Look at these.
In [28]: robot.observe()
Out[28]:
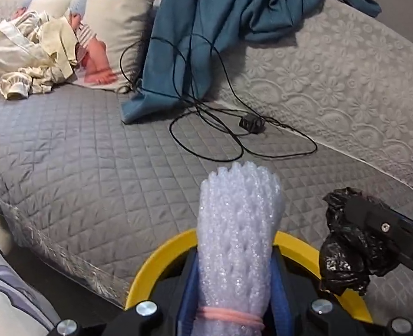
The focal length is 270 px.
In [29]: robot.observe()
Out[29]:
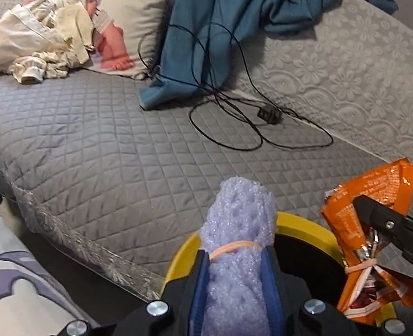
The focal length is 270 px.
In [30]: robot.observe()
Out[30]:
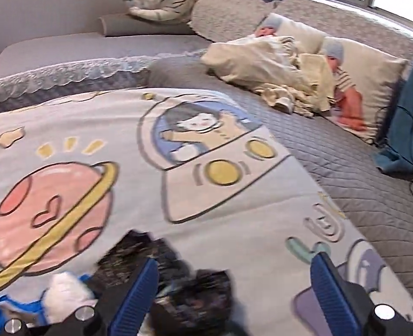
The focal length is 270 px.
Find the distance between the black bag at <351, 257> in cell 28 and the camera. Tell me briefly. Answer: About 153 mm.
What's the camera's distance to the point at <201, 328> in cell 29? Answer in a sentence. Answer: Its depth is about 76 mm.
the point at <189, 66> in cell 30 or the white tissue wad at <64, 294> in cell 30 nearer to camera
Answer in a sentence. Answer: The white tissue wad at <64, 294> in cell 30 is in front.
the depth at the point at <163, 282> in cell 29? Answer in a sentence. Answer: I'd say 431 mm.
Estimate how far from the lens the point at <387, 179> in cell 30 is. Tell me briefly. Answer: Approximately 658 mm.
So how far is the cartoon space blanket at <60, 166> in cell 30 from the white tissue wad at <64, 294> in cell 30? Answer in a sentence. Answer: My estimate is 210 mm.
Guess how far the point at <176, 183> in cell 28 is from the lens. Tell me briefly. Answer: 500 mm, roughly.
